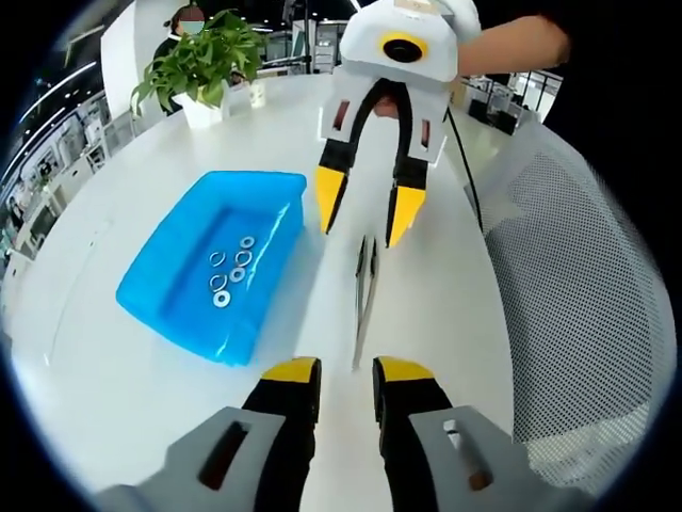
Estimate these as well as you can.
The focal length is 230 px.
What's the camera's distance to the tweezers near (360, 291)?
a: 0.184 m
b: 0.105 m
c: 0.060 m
a
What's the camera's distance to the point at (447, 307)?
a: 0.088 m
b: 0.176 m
b
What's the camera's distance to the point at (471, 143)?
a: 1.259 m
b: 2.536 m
b
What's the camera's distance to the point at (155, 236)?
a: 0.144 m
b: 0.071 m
a
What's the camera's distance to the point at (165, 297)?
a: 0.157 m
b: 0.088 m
a
